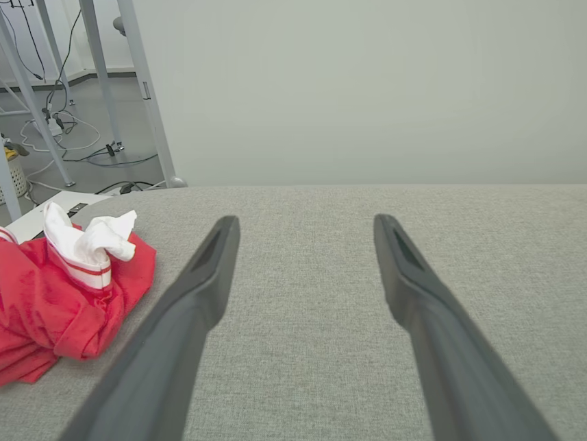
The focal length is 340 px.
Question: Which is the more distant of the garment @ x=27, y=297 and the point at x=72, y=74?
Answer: The point at x=72, y=74

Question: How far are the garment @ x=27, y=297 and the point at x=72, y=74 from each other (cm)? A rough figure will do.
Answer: 299 cm

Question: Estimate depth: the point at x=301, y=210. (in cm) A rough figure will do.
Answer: 41 cm

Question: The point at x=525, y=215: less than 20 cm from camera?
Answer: No

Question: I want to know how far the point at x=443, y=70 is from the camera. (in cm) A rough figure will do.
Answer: 57 cm

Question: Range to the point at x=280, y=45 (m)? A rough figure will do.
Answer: 0.57 m

